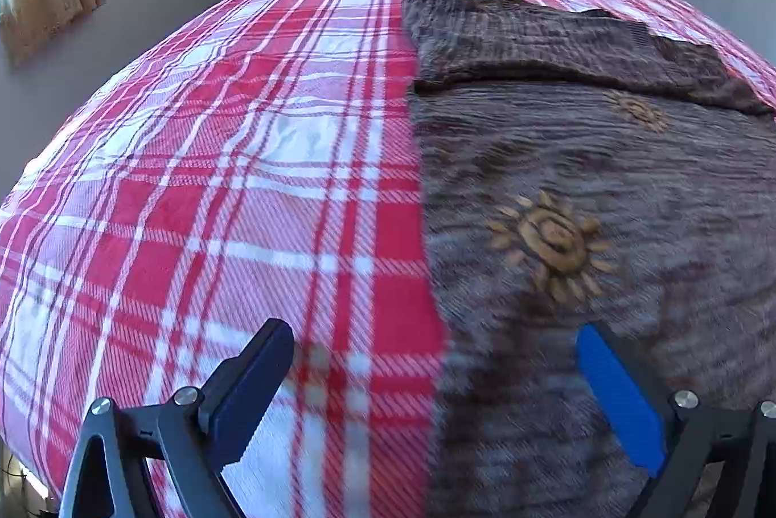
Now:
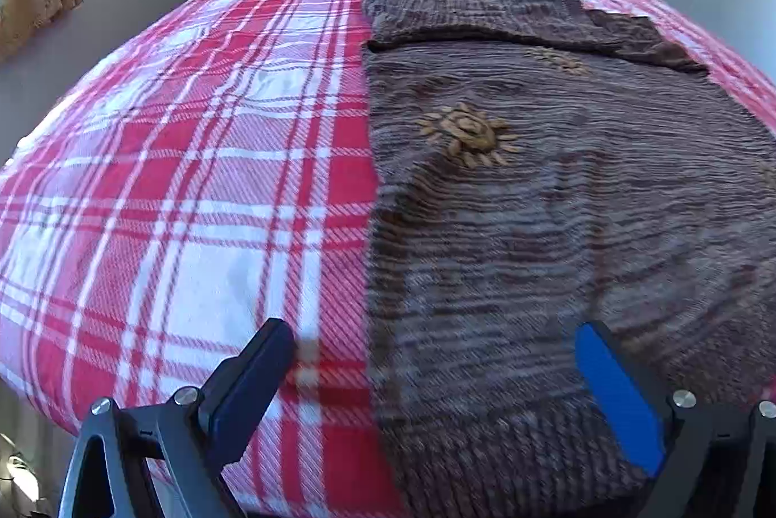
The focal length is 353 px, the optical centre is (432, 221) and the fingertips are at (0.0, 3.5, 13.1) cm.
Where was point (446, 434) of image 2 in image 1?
out of view
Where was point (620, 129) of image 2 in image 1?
[713, 217]
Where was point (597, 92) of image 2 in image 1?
[683, 158]
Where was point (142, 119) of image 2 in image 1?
[140, 176]
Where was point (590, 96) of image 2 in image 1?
[677, 166]
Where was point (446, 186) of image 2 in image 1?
[530, 335]
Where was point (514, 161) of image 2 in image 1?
[608, 287]
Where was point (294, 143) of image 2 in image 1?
[323, 244]
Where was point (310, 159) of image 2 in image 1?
[346, 276]
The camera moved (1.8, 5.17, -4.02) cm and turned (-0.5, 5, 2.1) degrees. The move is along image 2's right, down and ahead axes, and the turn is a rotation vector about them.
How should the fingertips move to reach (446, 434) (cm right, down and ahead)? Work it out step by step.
Same point in image 1: out of view, so can't triangulate
Depth ≈ 9.3 cm
Right of the camera ≈ 0.4 cm
Down from the camera ≈ 6.5 cm
Offset = (right, down, depth) - fingertips = (0.4, 6.5, 9.3) - (0.0, 3.5, 13.1) = (0.4, 3.0, -3.8) cm
If I closed now, would that point be between the fingertips? no
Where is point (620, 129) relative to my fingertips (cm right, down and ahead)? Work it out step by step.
Same point in image 1: (713, 217)
Lens distortion: too large to triangulate
Depth ≈ 20.1 cm
Right of the camera ≈ 12.3 cm
Down from the camera ≈ -6.0 cm
Offset = (right, down, depth) - fingertips = (12.3, -6.0, 20.1) - (0.0, 3.5, 13.1) = (12.3, -9.5, 7.0) cm
If I closed now, would that point be between the fingertips? no
